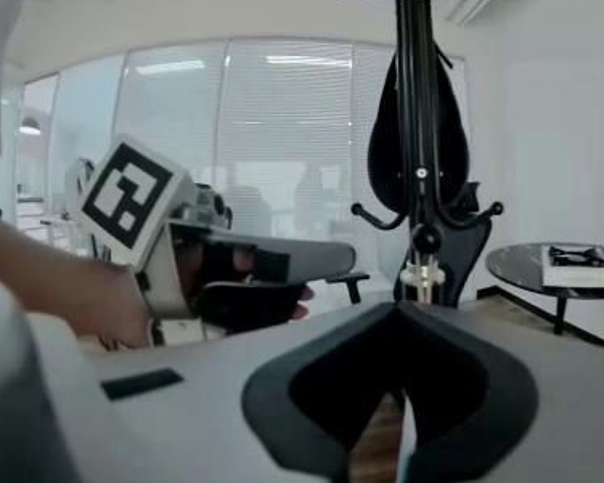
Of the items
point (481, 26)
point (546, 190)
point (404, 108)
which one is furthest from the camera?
point (481, 26)

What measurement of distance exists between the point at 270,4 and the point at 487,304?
11.082ft

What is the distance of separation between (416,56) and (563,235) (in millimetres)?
1798

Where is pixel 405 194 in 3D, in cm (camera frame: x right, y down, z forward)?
(12.0, -5.3, 26.4)

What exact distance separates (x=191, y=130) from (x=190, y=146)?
5.03 inches

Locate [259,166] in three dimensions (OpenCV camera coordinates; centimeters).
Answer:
(-34.5, -56.2, 188.1)

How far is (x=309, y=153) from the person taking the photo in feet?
5.945

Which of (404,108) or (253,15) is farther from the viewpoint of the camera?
(253,15)

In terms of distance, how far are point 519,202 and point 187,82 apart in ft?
9.709

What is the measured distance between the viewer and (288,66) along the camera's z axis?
1678 millimetres

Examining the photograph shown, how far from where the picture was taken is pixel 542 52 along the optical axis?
2.613ft

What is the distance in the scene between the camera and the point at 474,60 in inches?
55.66

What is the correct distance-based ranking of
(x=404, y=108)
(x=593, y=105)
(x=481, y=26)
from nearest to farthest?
(x=404, y=108), (x=593, y=105), (x=481, y=26)

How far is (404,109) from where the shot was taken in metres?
0.237

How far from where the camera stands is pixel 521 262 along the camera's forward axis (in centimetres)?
82.6

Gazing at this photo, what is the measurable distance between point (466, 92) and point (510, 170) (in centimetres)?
83.8

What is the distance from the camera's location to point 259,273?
16.3 centimetres

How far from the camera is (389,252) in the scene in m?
1.906

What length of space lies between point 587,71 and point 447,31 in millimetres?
1368

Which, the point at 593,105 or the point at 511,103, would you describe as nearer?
the point at 593,105

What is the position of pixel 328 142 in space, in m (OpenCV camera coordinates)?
(0.173, -0.757, 1.775)

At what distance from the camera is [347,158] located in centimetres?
178.5
